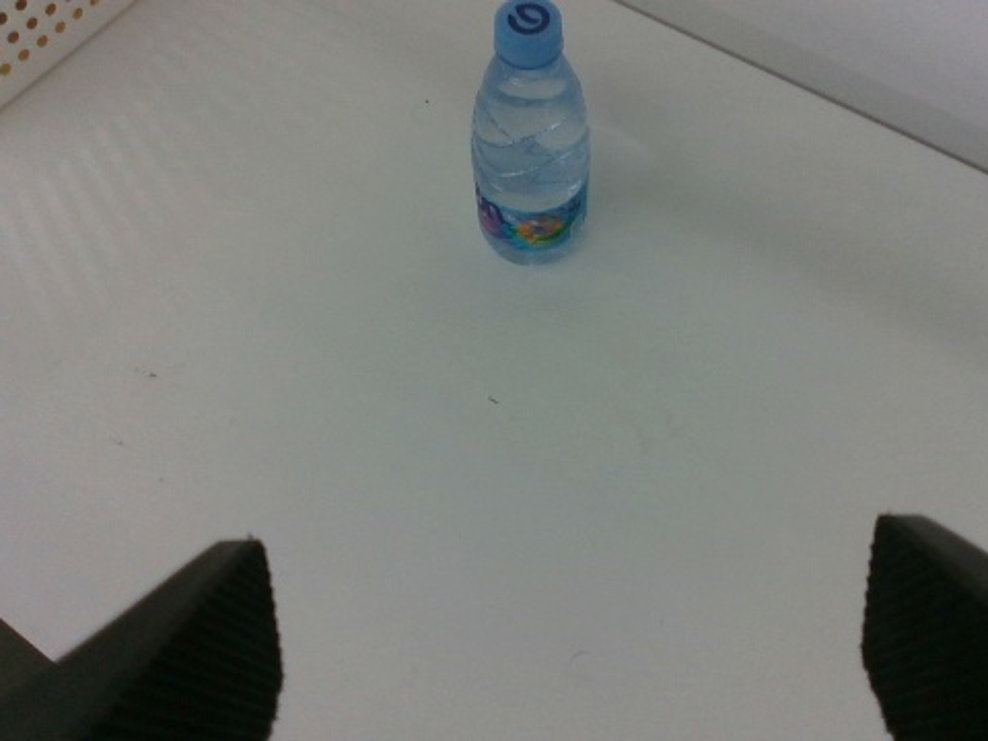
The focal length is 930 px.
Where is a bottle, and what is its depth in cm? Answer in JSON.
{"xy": [527, 122], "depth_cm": 47.4}
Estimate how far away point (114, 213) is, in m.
0.585
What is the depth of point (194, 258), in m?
0.569
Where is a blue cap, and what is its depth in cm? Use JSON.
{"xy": [542, 42], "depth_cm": 43.9}
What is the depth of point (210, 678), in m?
0.106
